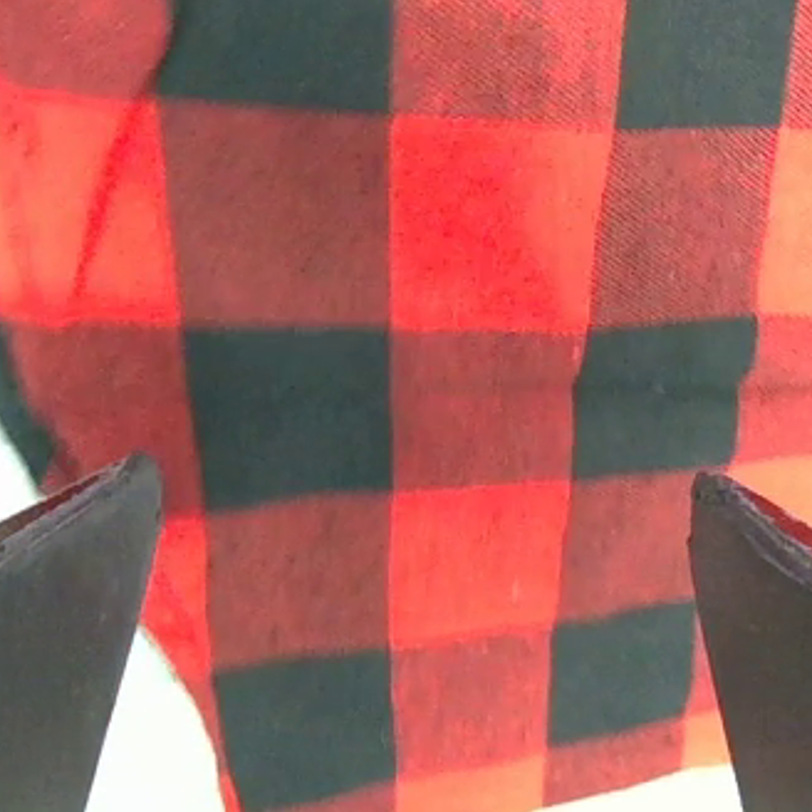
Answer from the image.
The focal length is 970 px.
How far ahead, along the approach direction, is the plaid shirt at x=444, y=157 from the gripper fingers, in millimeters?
58 mm
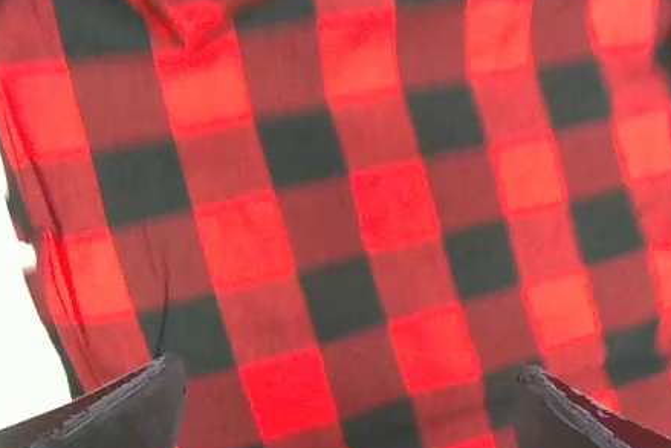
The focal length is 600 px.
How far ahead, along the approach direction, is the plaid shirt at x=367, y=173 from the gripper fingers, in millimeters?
170 mm
